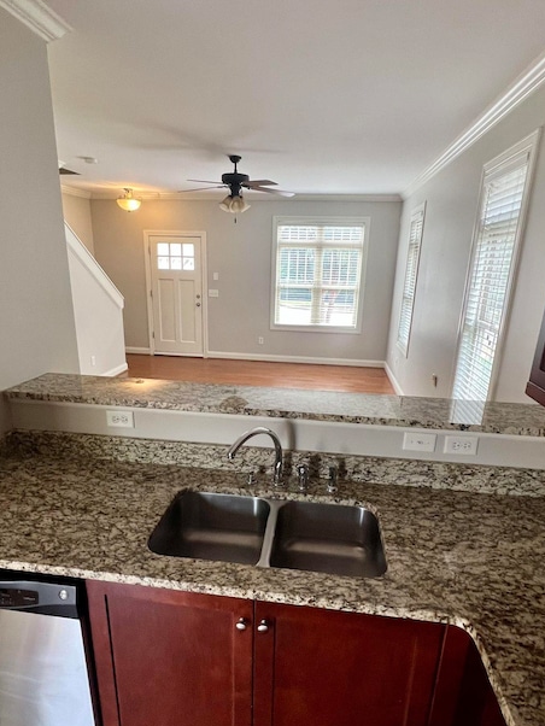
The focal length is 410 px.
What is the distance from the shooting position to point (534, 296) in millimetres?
2105

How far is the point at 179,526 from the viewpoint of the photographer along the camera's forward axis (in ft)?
4.90

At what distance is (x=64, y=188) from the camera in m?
6.09

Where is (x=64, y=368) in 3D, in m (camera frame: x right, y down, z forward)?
(-1.08, 0.03, 2.10)

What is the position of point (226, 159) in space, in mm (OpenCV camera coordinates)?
(-480, -2076, 4277)

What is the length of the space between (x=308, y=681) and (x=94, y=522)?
798mm

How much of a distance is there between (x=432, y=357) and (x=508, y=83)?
2.31 m

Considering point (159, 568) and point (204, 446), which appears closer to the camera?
point (159, 568)

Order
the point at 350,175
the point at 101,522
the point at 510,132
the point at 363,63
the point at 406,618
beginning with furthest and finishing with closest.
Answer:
the point at 350,175 → the point at 510,132 → the point at 363,63 → the point at 101,522 → the point at 406,618

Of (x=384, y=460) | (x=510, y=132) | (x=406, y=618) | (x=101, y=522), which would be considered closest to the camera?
(x=406, y=618)

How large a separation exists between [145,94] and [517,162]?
225 centimetres

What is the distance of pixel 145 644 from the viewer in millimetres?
1171

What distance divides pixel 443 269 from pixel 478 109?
4.65 ft

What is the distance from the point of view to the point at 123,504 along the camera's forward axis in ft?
4.54

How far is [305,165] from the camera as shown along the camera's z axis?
175 inches

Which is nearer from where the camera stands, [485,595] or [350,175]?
[485,595]

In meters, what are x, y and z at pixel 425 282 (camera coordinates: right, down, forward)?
(1.67, -0.86, 4.51)

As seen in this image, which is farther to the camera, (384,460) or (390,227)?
(390,227)

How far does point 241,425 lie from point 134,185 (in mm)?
5381

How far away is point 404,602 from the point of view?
1.00m

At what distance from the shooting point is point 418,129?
10.3ft

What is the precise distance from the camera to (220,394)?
1747mm

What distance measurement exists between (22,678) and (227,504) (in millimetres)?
838
